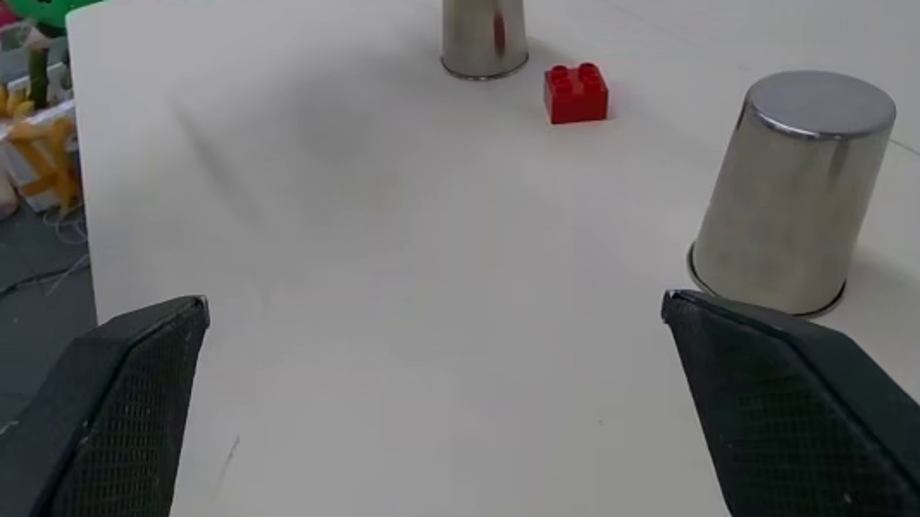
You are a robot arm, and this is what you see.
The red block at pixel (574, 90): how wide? 3.2 cm
